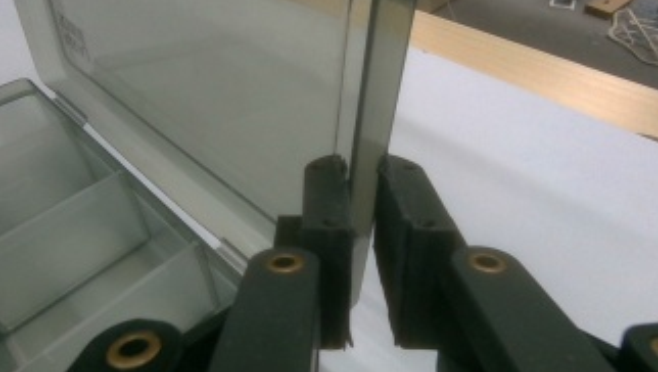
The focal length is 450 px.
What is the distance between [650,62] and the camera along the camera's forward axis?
5.187 feet

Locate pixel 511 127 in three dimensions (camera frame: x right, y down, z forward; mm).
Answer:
(104, -33, 253)

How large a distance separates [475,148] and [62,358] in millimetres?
206

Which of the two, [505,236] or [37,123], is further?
[37,123]

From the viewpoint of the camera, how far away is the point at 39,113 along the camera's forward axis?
8.46 inches

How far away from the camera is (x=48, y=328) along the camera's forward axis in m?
0.17

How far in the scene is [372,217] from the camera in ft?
0.33

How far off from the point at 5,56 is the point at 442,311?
350mm

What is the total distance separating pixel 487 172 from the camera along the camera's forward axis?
0.748ft

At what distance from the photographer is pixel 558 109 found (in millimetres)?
266

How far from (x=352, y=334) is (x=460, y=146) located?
0.405 feet

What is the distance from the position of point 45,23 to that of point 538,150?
0.851 feet

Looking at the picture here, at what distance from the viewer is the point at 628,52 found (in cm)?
164.0

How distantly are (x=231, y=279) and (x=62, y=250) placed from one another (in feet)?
0.25

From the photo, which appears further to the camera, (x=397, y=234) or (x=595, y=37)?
(x=595, y=37)

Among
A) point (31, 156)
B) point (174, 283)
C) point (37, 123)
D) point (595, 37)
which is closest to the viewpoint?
point (174, 283)

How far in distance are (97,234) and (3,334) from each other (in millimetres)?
46

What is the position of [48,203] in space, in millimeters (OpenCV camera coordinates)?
(-129, 8, 201)

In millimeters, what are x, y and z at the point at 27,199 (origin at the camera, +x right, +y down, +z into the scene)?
(-133, 6, 192)

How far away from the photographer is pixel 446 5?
6.083ft

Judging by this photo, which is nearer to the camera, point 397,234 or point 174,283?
point 397,234

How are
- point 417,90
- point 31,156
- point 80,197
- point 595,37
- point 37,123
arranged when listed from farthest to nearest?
point 595,37, point 417,90, point 37,123, point 31,156, point 80,197

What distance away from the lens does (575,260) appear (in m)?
0.19
